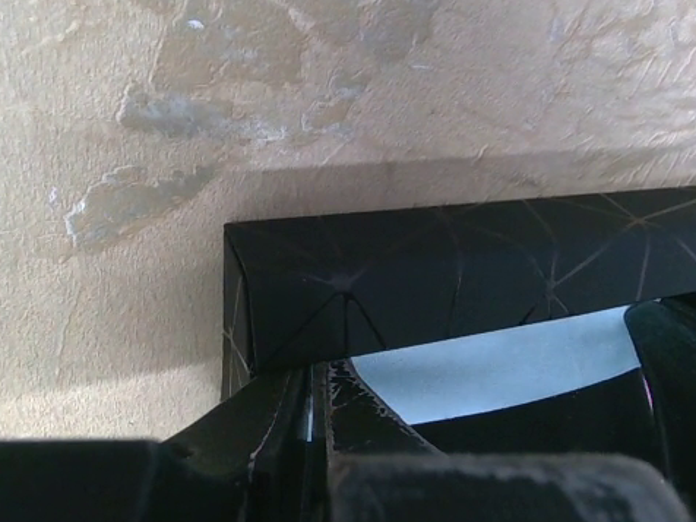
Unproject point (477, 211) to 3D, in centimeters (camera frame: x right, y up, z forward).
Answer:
(3.2, 1.3, 14.3)

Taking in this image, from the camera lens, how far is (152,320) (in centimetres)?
13.3

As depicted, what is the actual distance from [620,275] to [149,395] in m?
0.121

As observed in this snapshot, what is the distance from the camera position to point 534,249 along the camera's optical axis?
0.129m

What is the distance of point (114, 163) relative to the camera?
0.113m

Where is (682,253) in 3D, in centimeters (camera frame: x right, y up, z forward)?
(8.5, 0.2, 14.5)

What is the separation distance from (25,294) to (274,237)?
5.4cm

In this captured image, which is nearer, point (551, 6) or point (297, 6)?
point (297, 6)

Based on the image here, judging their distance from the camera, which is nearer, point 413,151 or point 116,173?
point 116,173

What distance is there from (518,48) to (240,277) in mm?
85

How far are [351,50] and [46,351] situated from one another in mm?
95

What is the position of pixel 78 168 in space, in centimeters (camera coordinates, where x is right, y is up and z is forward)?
(-5.3, 1.8, 11.0)

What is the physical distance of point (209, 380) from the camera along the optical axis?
14.9 centimetres

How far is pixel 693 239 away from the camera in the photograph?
0.145 meters

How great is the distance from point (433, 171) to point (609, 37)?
0.187 feet

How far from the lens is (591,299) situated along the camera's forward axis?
0.137m

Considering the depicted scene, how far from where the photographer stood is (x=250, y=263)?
11.2 cm

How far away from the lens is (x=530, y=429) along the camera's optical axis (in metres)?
0.174

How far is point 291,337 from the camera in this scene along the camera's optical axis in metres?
0.113

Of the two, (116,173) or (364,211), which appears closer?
(116,173)
